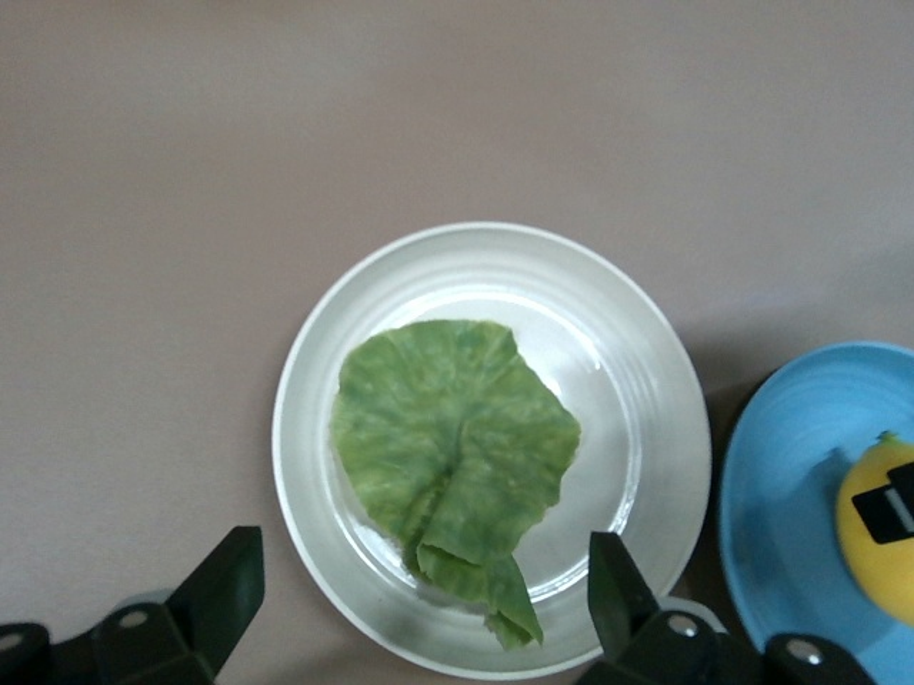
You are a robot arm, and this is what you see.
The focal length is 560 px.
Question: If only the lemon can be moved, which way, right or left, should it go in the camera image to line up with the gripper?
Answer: Left

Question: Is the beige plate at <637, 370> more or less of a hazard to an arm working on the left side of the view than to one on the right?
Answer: Less

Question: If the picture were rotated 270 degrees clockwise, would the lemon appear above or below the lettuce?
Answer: Above

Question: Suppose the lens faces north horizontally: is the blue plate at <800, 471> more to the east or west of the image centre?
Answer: East

